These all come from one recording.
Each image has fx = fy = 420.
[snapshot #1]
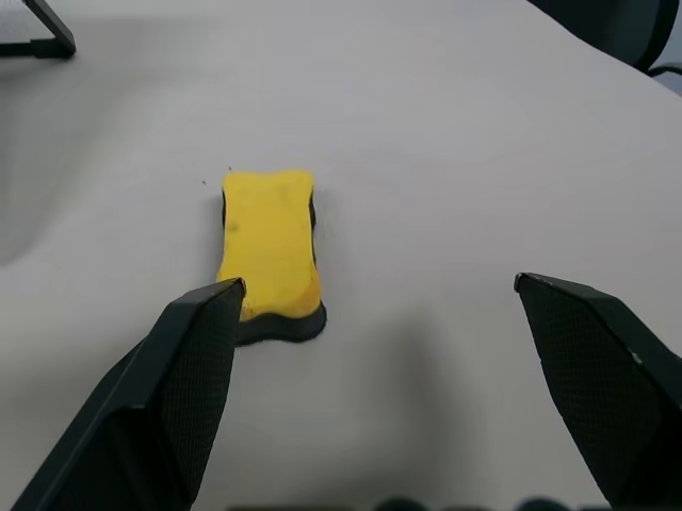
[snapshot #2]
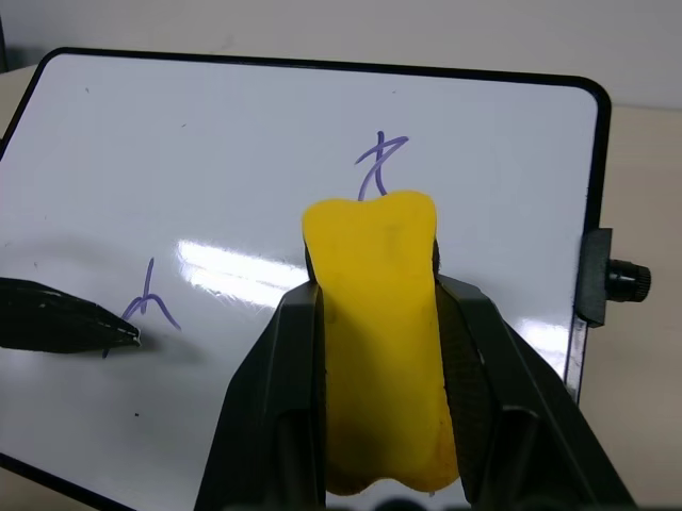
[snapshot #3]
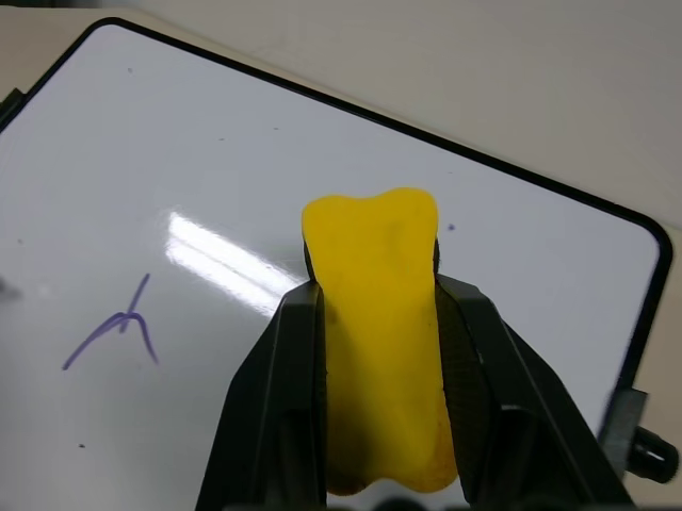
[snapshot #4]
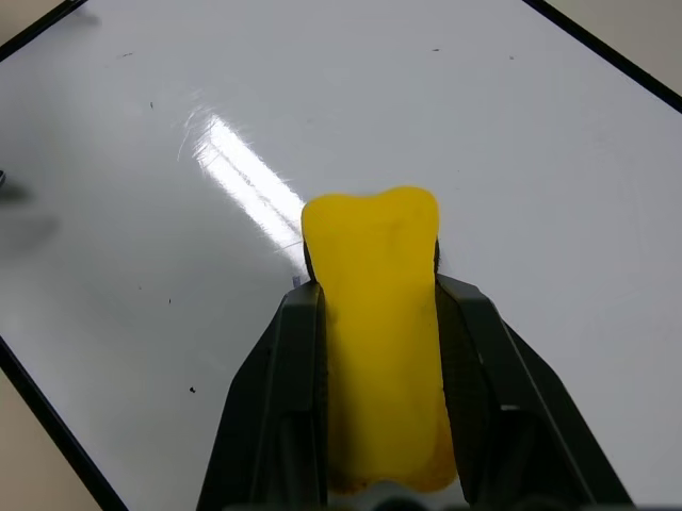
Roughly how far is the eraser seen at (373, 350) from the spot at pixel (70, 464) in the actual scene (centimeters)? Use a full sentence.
Going straight from the eraser seen at (373, 350) to the spot at pixel (70, 464) covers 8.0 centimeters.

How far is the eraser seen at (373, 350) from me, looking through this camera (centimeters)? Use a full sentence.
The distance from the camera to the eraser seen at (373, 350) comes out to 9.0 centimeters.

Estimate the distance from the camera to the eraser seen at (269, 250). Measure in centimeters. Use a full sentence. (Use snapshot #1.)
The distance from the camera to the eraser seen at (269, 250) comes out to 13.7 centimeters.

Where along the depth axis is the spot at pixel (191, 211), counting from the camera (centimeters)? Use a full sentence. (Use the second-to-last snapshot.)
The spot at pixel (191, 211) appears at a camera distance of 17.0 centimeters.

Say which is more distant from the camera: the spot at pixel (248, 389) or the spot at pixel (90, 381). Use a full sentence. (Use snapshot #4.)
Of the spot at pixel (248, 389) and the spot at pixel (90, 381), the more distant from the viewpoint is the spot at pixel (90, 381).

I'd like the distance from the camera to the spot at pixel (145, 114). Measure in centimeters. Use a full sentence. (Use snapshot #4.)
In camera coordinates, the spot at pixel (145, 114) has a depth of 13.3 centimeters.

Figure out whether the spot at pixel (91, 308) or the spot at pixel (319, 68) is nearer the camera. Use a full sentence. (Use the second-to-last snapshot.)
In the depth comparison of the spot at pixel (319, 68) and the spot at pixel (91, 308), the closer one is the spot at pixel (91, 308).

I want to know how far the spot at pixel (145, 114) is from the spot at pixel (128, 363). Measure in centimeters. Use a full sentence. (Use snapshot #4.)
The spot at pixel (128, 363) lies at a distance from the spot at pixel (145, 114) of about 7.7 centimeters.

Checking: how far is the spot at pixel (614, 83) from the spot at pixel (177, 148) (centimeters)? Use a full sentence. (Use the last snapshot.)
The direct distance between the spot at pixel (614, 83) and the spot at pixel (177, 148) works out to 14.5 centimeters.

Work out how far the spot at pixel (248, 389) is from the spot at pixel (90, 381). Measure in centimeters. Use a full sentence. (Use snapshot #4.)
The distance from the spot at pixel (248, 389) to the spot at pixel (90, 381) is 6.7 centimeters.

